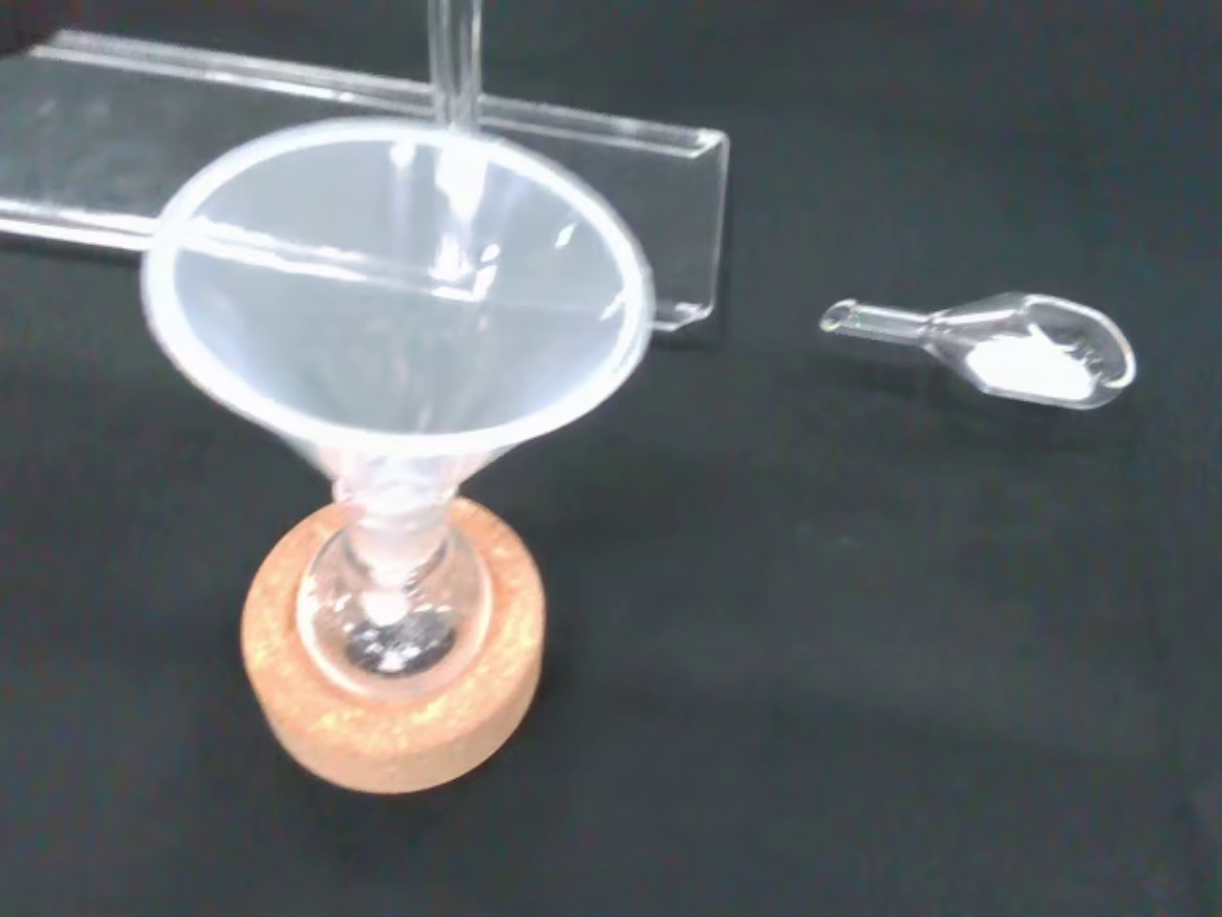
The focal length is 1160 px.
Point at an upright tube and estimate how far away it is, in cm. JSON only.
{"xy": [455, 56], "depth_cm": 38.0}
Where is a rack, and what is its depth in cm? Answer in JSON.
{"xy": [134, 138], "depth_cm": 44.7}
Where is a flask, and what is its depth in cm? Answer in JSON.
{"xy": [392, 623], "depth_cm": 30.2}
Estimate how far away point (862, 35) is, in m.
0.53
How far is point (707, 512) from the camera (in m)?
0.38
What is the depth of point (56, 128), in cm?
44.7
